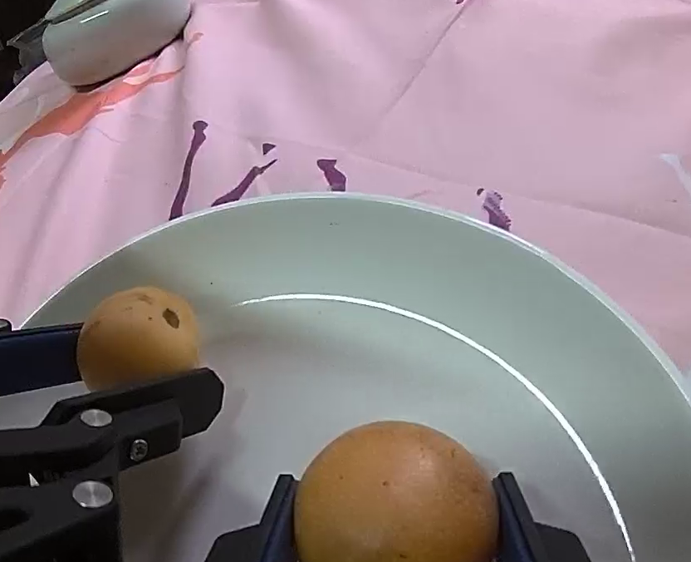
### Guess how far pixel (x=515, y=278) is from the lens.
(A) 26 cm (B) 51 cm (C) 13 cm (D) 7 cm
C

### Along the viewing direction, how far away is pixel (x=543, y=110)?
(A) 34 cm (B) 22 cm (C) 52 cm
B

### Is pixel (x=551, y=452) nearer the camera than pixel (x=576, y=225), or is it the reverse?
(A) pixel (x=576, y=225) (B) pixel (x=551, y=452)
B

